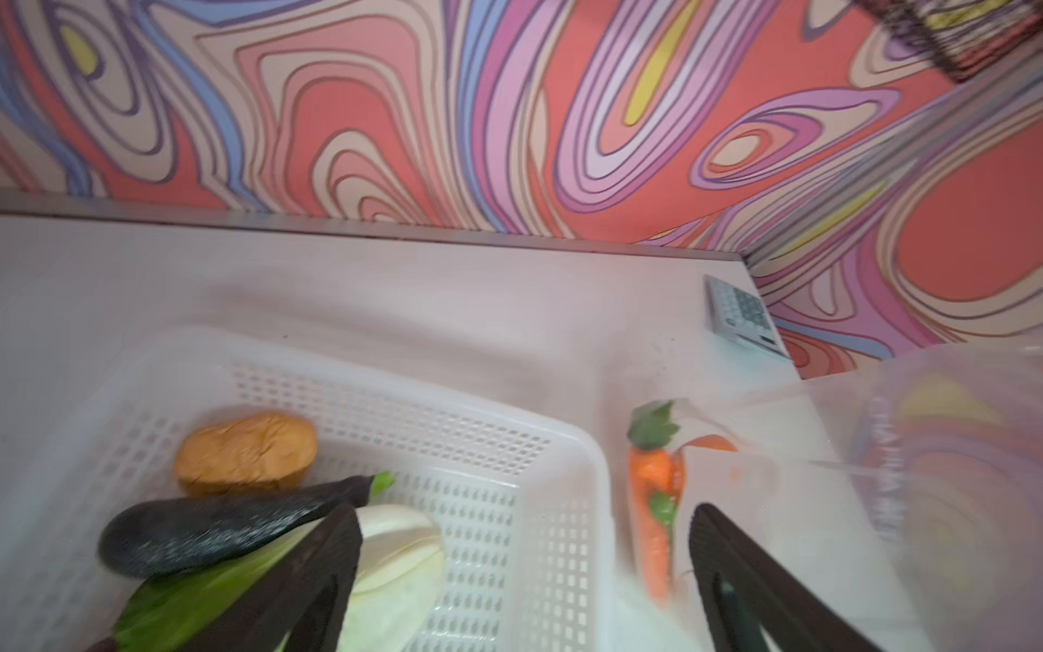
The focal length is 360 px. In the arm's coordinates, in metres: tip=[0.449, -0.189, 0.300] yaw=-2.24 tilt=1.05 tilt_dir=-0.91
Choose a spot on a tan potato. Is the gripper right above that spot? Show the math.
Tan potato: pixel (255, 453)
Where the gripper would land: (411, 546)
Offset right in the picture: about -0.113 m
Offset up in the picture: about 0.055 m
Picture right, in the arm's axes = (cos(yaw), sin(yaw)) = (cos(-2.24), sin(-2.24)) = (-0.620, -0.784)
Picture up, in the arm's axes = (-sin(yaw), cos(yaw)) = (0.784, -0.620)
Move = offset right * picture right + offset up * picture up = -0.113 * (-0.620, -0.784) + 0.055 * (0.784, -0.620) = (0.113, 0.054) m
New position = tip + move = (0.449, -0.189) + (0.113, 0.054) = (0.562, -0.135) m
Length of the move = sqrt(0.113^2 + 0.054^2) = 0.125 m
Lined up (within 0.02 m)? 0.125 >= 0.02, so no
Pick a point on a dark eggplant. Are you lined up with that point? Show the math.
Dark eggplant: pixel (164, 537)
Where the gripper would land: (411, 546)
Offset right in the picture: about -0.143 m
Offset up in the picture: about 0.005 m
Picture right, in the arm's axes = (cos(yaw), sin(yaw)) = (cos(-2.24), sin(-2.24)) = (-0.620, -0.784)
Picture up, in the arm's axes = (-sin(yaw), cos(yaw)) = (0.784, -0.620)
Move = offset right * picture right + offset up * picture up = -0.143 * (-0.620, -0.784) + 0.005 * (0.784, -0.620) = (0.093, 0.109) m
New position = tip + move = (0.449, -0.189) + (0.093, 0.109) = (0.542, -0.080) m
Length of the move = sqrt(0.093^2 + 0.109^2) = 0.143 m
Lined up (within 0.02 m)? 0.143 >= 0.02, so no
